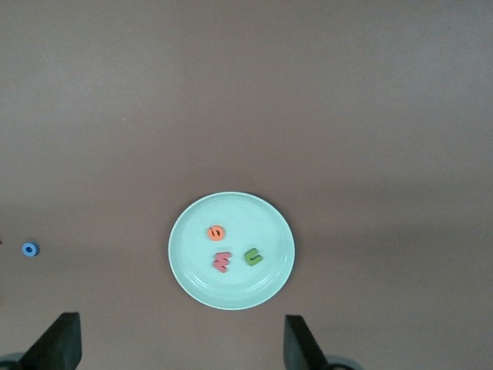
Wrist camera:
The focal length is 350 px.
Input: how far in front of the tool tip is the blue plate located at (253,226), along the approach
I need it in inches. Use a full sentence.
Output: Along where the gripper points, the separation between its tips and the blue plate located at (253,226) is 15.2 in.
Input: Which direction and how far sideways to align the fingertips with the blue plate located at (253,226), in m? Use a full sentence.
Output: The arm's lateral step to align the jaws with the blue plate located at (253,226) is 0.086 m right.
